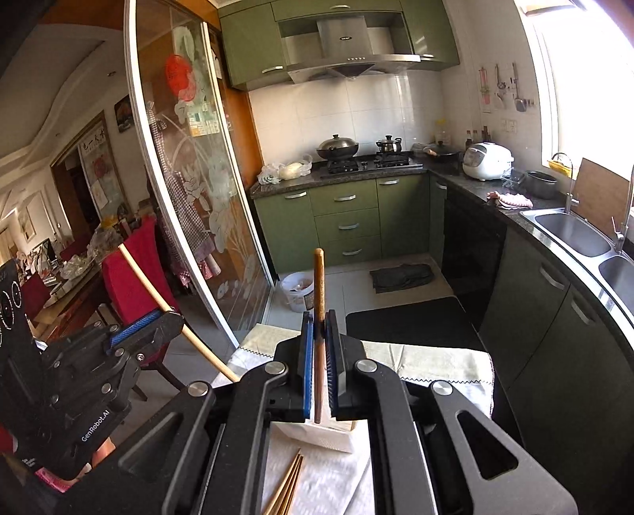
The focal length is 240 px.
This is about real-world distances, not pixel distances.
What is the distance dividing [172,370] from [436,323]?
180.8 centimetres

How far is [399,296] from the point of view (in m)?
1.643

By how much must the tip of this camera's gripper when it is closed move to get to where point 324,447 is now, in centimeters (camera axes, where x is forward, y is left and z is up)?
(21.2, -1.6, -29.3)

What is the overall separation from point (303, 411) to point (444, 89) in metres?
2.469

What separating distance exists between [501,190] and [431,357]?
41.65 inches

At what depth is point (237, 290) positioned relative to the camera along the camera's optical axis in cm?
133.4

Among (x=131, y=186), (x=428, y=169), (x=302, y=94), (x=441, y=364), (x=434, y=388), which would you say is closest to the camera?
(x=434, y=388)

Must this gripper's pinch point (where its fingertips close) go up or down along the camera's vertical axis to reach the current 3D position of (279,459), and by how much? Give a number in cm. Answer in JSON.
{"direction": "down", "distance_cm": 32.0}

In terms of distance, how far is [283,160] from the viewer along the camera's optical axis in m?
2.031

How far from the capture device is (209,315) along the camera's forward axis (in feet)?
6.084

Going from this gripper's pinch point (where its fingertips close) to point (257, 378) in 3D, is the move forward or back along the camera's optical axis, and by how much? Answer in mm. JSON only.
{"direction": "back", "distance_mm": 54}

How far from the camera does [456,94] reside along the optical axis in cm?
142.3

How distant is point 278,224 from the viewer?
5.841ft

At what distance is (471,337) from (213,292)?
1416 mm

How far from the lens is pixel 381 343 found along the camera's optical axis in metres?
0.523

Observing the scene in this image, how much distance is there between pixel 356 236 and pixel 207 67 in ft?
5.292

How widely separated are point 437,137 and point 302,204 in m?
1.332

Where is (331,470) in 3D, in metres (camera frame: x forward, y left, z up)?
(0.301, -0.027, -0.353)

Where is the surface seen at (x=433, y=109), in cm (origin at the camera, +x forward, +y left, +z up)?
(170.2, -107.3, 137.0)

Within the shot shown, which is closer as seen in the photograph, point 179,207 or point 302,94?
point 179,207

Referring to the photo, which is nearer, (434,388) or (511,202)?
(434,388)

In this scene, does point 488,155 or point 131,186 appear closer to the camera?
point 488,155

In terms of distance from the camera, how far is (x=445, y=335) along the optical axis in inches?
48.75

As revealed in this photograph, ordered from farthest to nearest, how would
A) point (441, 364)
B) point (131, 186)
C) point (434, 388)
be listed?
point (131, 186), point (441, 364), point (434, 388)

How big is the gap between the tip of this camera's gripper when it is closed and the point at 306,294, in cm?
150.5

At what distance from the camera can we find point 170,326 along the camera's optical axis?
13.5cm

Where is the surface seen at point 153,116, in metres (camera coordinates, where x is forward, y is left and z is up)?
(0.666, 0.627, 0.564)
